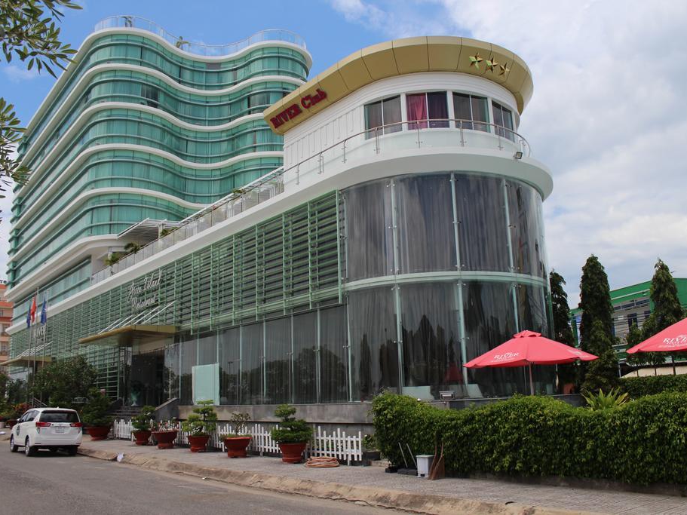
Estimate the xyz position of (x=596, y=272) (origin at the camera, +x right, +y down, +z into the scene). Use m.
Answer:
(9.66, 0.58, 24.43)

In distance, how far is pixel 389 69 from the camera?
2133cm

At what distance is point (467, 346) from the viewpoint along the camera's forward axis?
1819cm

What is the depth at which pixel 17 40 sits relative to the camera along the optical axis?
6063 mm

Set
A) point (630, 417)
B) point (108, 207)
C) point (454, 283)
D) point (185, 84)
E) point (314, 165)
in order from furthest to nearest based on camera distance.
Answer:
point (185, 84), point (108, 207), point (314, 165), point (454, 283), point (630, 417)

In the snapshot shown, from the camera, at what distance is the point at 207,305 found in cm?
2739

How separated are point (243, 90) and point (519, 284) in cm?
6159

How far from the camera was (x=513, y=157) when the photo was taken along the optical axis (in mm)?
19851

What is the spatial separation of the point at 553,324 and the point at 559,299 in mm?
2618

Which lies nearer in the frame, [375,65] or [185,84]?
[375,65]

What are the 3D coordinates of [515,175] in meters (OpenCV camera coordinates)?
(5.52, -2.64, 20.52)

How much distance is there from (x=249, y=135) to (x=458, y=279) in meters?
57.7

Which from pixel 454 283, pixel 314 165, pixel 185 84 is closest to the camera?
pixel 454 283

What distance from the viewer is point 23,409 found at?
41191 mm

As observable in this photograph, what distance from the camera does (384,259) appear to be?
19.4 meters

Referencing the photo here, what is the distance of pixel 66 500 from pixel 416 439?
7090 millimetres

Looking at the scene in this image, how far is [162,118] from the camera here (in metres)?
62.9

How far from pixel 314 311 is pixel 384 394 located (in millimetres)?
6433

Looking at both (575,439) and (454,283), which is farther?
(454,283)

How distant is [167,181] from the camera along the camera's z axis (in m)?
61.0

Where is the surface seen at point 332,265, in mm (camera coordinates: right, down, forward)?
(-363, 268, 20675)

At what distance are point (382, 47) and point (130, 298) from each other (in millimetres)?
20747
